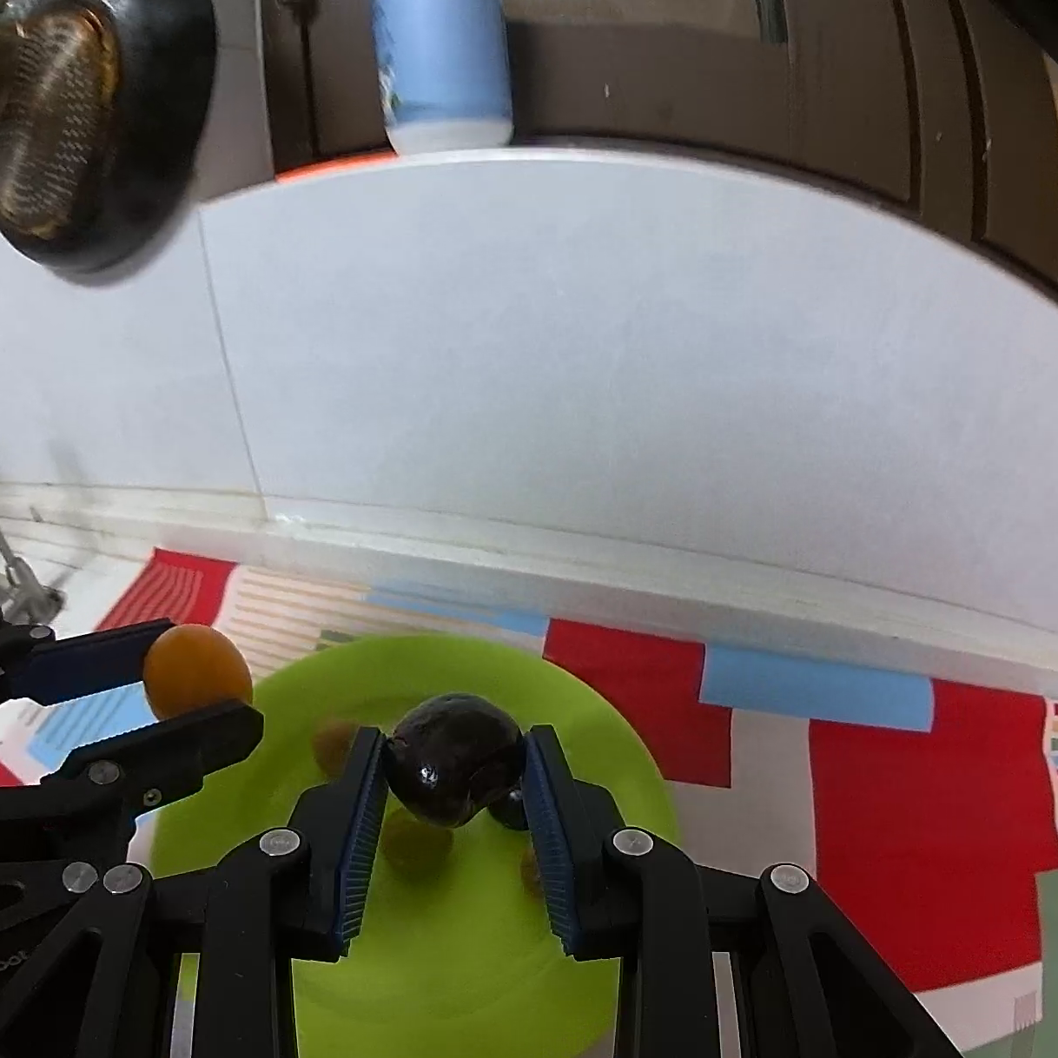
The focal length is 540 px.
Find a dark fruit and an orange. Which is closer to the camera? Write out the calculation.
Dark fruit: at (453, 754), depth ≈ 10.8 cm
Orange: at (193, 668), depth ≈ 13.5 cm
Depths: 10.8 < 13.5
Answer: dark fruit
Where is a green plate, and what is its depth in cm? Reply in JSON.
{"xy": [453, 1001], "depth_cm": 15.6}
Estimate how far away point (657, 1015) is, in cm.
4.3
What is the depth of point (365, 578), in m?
0.317
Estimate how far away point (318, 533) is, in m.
0.318
